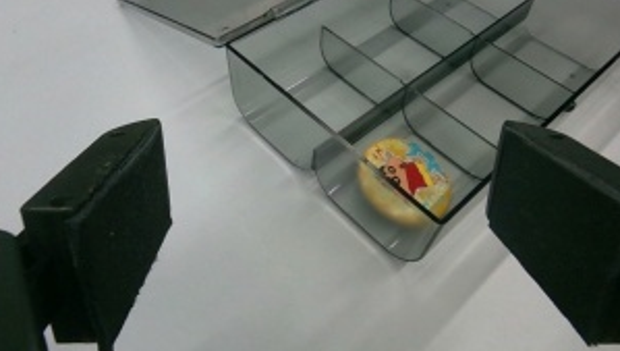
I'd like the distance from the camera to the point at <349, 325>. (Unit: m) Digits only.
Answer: 0.178
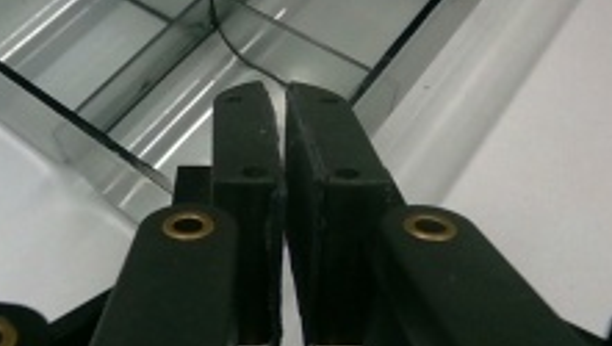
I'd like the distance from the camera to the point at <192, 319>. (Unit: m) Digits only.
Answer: 0.059
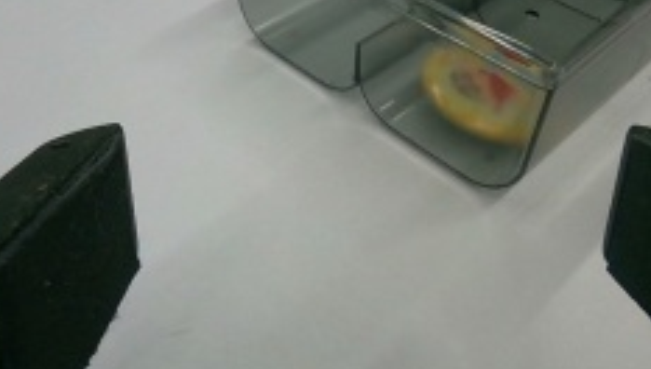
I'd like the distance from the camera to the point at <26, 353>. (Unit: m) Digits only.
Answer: 0.070
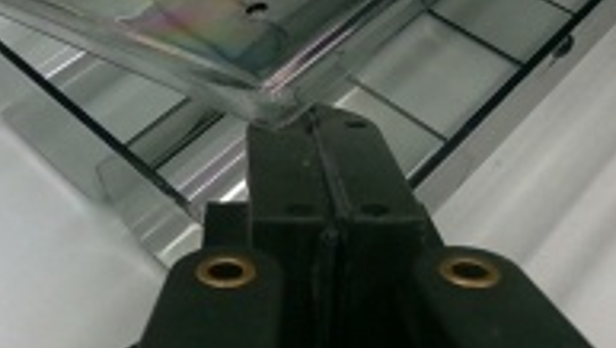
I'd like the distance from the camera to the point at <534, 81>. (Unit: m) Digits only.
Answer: 0.167
